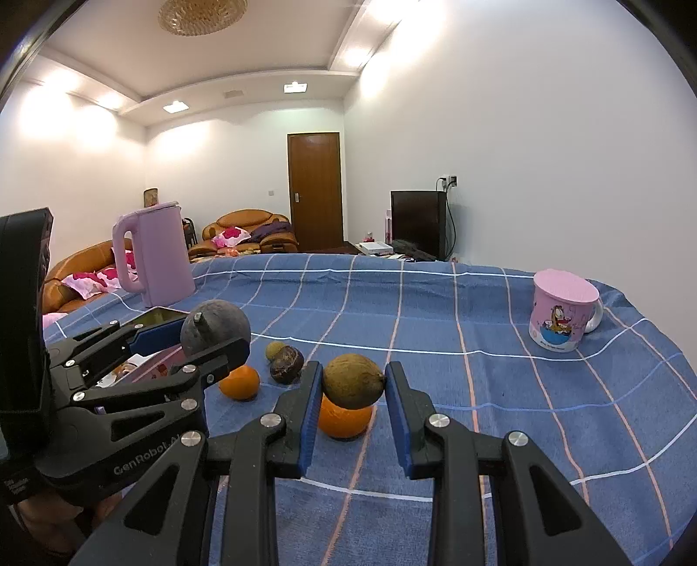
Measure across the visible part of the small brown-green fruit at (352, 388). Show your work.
Actual span ≈ 2.4 cm
Opposite edges: (350, 409), (356, 354)
Span in the image = √((356 - 350)² + (409 - 354)²) = 55 px
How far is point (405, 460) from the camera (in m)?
0.066
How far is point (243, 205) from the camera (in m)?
3.887
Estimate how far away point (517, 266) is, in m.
1.116
